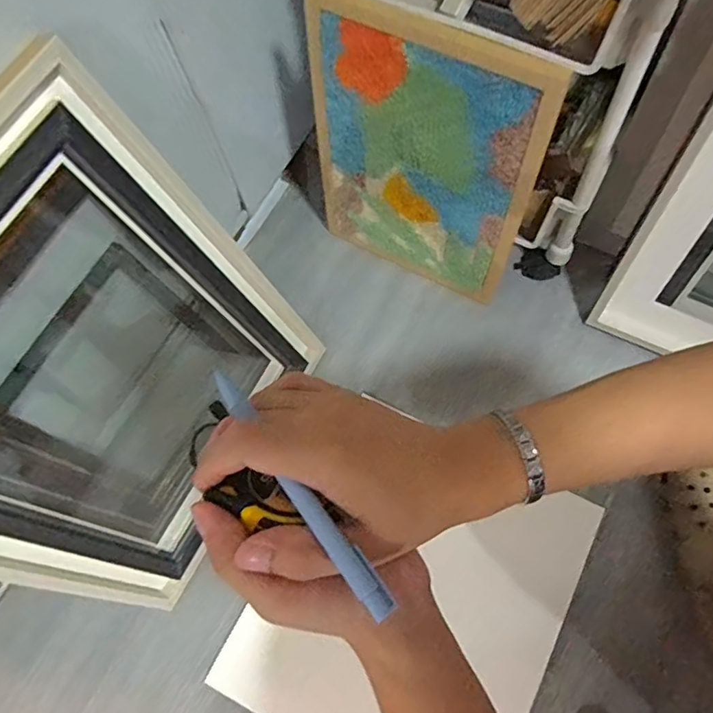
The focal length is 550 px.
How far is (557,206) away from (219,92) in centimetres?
43.0

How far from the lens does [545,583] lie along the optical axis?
0.671 meters

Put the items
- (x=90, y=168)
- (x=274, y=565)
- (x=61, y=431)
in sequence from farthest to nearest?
(x=61, y=431)
(x=90, y=168)
(x=274, y=565)

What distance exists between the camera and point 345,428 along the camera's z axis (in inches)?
10.96

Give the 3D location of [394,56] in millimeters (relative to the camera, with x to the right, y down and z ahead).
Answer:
(40, -300, 561)

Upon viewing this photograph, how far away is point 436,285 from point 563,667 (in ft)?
1.746

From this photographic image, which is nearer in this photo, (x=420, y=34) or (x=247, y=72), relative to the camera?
(x=420, y=34)

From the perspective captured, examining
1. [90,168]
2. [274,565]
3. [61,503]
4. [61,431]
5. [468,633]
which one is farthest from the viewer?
[61,431]

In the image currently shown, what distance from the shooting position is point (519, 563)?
68.1 cm

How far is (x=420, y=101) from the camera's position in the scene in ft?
1.914

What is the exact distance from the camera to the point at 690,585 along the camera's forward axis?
2.071 feet

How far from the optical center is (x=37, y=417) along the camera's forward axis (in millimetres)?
1087

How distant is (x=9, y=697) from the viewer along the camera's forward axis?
0.681 meters

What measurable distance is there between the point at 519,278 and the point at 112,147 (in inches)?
22.22

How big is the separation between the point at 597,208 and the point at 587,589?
1.724 feet

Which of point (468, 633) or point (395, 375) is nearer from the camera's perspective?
point (468, 633)

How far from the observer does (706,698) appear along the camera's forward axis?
0.593 metres

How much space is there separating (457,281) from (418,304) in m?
0.064

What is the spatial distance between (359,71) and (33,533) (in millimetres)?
567

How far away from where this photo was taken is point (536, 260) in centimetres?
81.2

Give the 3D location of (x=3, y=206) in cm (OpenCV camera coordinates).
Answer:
(-29.4, -12.4, 47.9)
